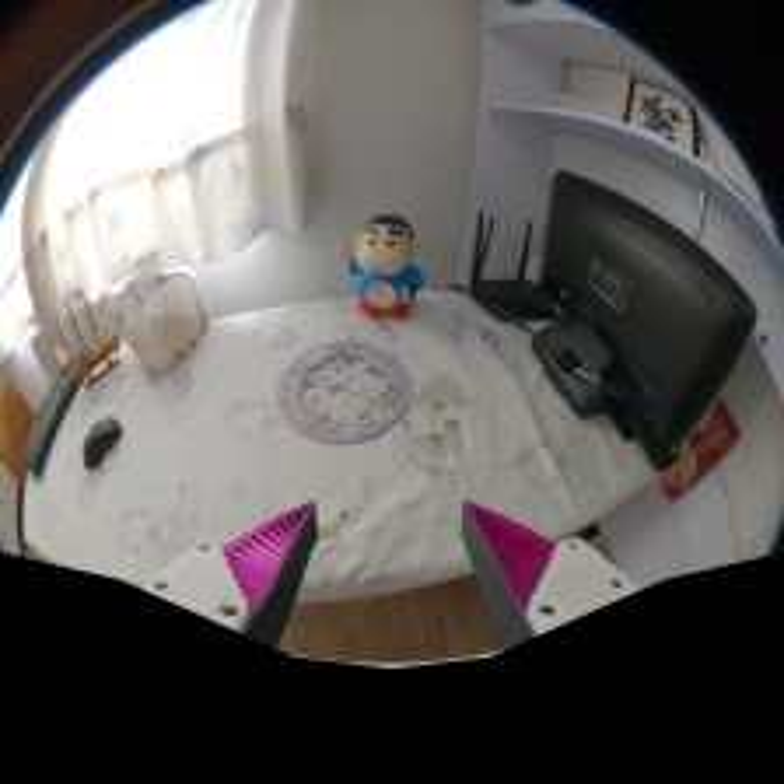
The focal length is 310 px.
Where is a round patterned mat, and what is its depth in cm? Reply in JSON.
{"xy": [348, 386], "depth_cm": 51.2}
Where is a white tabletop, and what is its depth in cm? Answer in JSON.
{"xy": [211, 439], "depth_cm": 42.0}
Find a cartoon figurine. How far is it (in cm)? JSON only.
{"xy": [379, 264], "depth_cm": 52.5}
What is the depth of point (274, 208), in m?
0.65
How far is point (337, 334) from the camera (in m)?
0.60
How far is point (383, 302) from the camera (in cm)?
60.6
